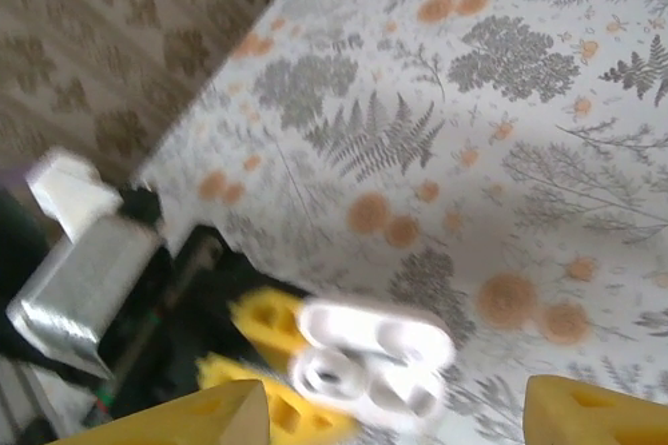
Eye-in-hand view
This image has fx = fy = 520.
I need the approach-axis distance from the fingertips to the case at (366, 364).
85 millimeters
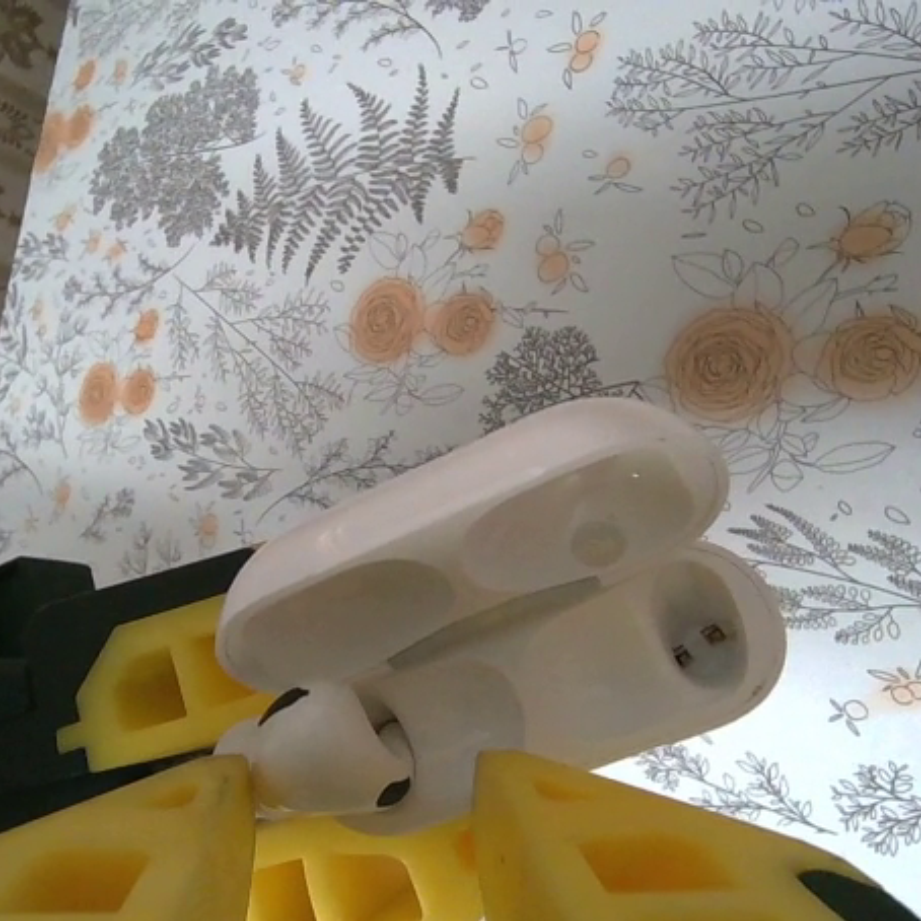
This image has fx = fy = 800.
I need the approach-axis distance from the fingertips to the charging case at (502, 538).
11 millimeters
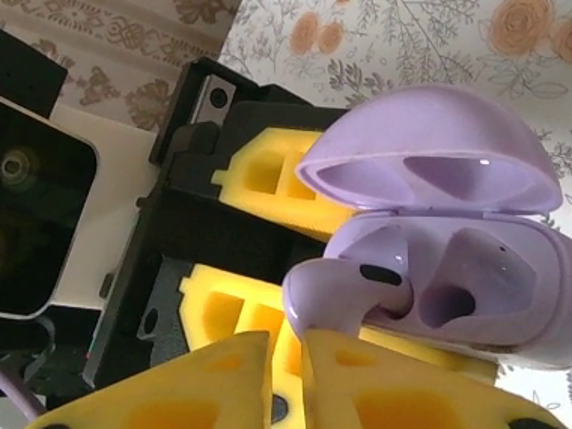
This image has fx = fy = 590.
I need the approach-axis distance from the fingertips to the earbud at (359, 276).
7 millimeters
